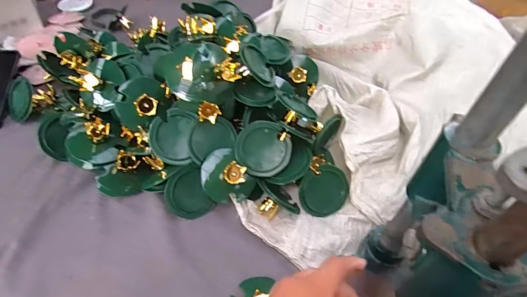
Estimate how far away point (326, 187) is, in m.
0.463
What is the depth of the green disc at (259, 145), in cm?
44.4
